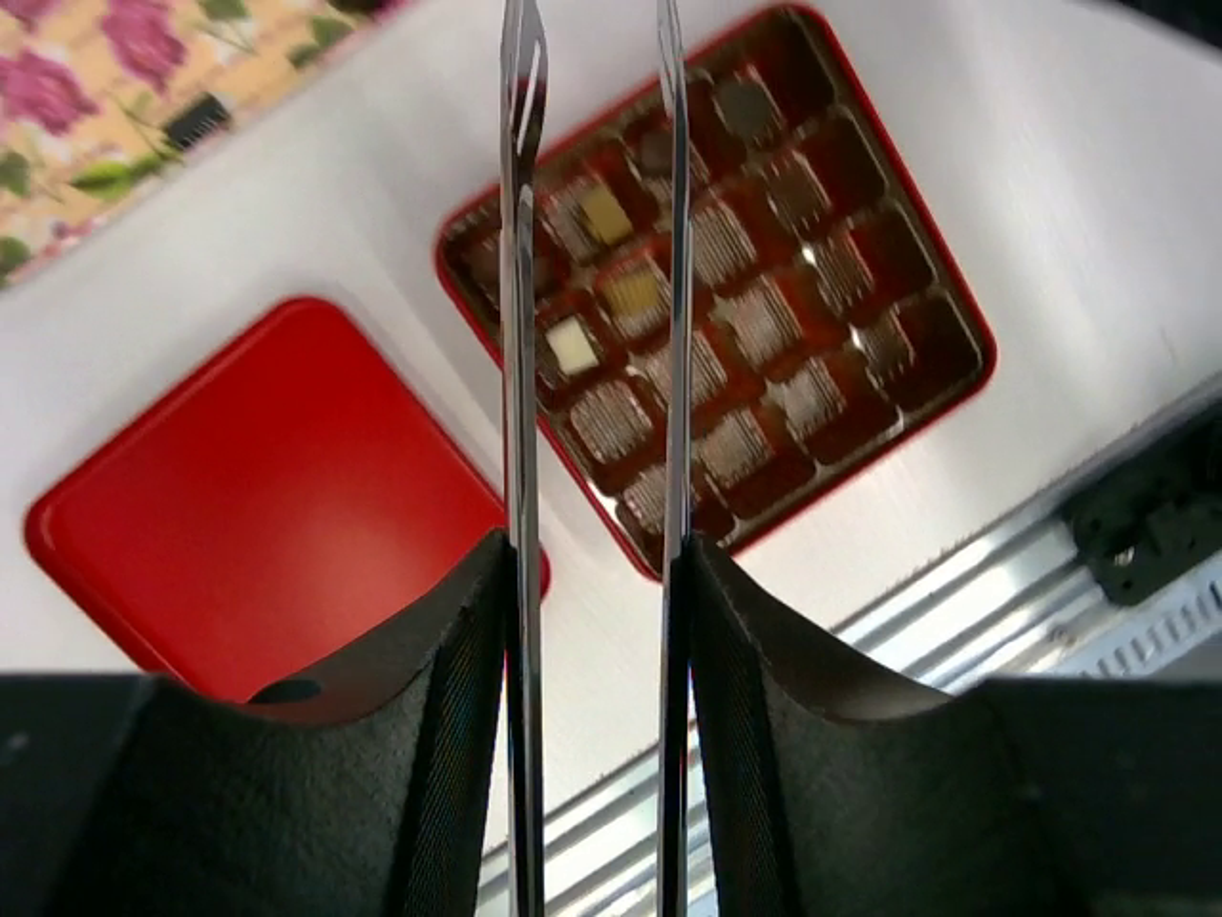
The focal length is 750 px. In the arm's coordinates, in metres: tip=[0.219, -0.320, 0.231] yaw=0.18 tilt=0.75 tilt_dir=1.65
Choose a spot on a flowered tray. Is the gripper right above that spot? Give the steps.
Flowered tray: pixel (117, 86)
Where the gripper would land: (562, 450)
Gap right in the picture ≈ -0.187 m
Gap up in the picture ≈ 0.155 m
Picture right, in the arm's axes = (cos(yaw), sin(yaw)) = (cos(0.18), sin(0.18)) = (0.984, 0.179)
Picture up, in the arm's axes = (-sin(yaw), cos(yaw)) = (-0.179, 0.984)
Move = gap right × picture right + gap up × picture up = -0.187 × (0.984, 0.179) + 0.155 × (-0.179, 0.984) = (-0.212, 0.119) m
Goal = tip + move = (0.219, -0.320) + (-0.212, 0.119) = (0.007, -0.201) m
Length of the move = √((-0.212)² + 0.119²) = 0.243 m
Lined up (within 0.02 m)? 0.243 ≥ 0.02, so no
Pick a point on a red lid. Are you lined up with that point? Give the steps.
Red lid: pixel (287, 501)
Where the gripper would land: (562, 450)
Gap right in the picture ≈ -0.130 m
Gap up in the picture ≈ -0.027 m
Picture right, in the arm's axes = (cos(yaw), sin(yaw)) = (cos(0.18), sin(0.18)) = (0.984, 0.179)
Picture up, in the arm's axes = (-sin(yaw), cos(yaw)) = (-0.179, 0.984)
Move = gap right × picture right + gap up × picture up = -0.130 × (0.984, 0.179) + (-0.027) × (-0.179, 0.984) = (-0.123, -0.050) m
Goal = tip + move = (0.219, -0.320) + (-0.123, -0.050) = (0.096, -0.370) m
Length of the move = √((-0.123)² + (-0.050)²) = 0.133 m
Lined up (within 0.02 m)? 0.133 ≥ 0.02, so no
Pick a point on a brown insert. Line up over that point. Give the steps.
Brown insert: pixel (842, 333)
Where the gripper would land: (562, 450)
Gap right in the picture ≈ 0.122 m
Gap up in the picture ≈ 0.051 m
Picture right, in the arm's axes = (cos(yaw), sin(yaw)) = (cos(0.18), sin(0.18)) = (0.984, 0.179)
Picture up, in the arm's axes = (-sin(yaw), cos(yaw)) = (-0.179, 0.984)
Move = gap right × picture right + gap up × picture up = 0.122 × (0.984, 0.179) + 0.051 × (-0.179, 0.984) = (0.111, 0.072) m
Goal = tip + move = (0.219, -0.320) + (0.111, 0.072) = (0.330, -0.248) m
Length of the move = √(0.111² + 0.072²) = 0.132 m
Lined up before moving (within 0.02 m)? 0.132 ≥ 0.02, so no
